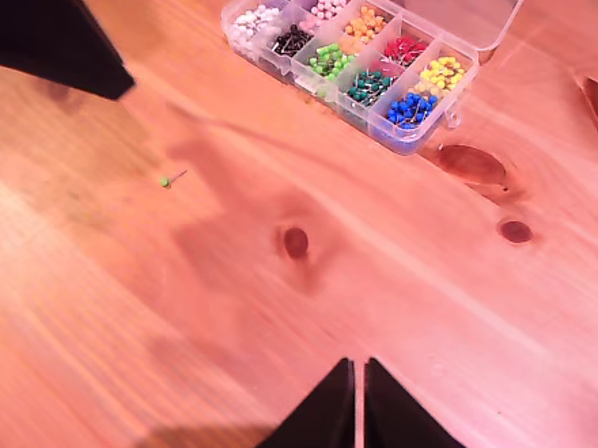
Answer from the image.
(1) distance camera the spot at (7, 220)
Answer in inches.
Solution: 12.0 inches.
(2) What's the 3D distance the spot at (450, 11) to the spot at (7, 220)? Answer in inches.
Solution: 9.9 inches.
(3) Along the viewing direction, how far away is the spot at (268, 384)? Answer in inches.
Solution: 10.0 inches.
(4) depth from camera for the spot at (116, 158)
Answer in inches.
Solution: 12.4 inches.
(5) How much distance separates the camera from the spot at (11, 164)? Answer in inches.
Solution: 12.6 inches.
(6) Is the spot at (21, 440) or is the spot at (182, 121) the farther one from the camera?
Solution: The spot at (182, 121).
